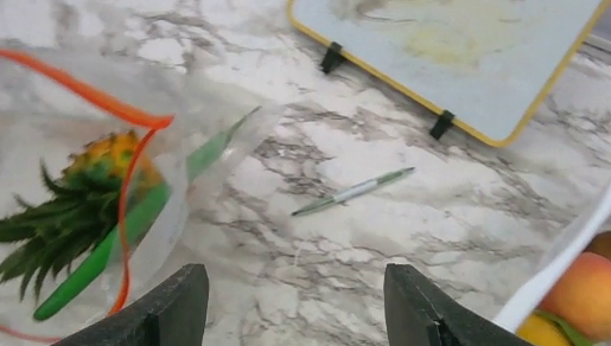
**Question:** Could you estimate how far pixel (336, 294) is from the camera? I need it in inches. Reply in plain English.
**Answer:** Pixel (336, 294) lies at roughly 18.8in from the camera.

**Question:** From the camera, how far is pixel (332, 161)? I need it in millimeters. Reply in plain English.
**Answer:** Pixel (332, 161) has a depth from the camera of 548mm.

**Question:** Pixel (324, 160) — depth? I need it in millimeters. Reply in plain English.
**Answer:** The z-distance from the camera to pixel (324, 160) is 549mm.

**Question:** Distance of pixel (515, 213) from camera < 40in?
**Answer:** yep

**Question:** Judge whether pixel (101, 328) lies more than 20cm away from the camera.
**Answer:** nope

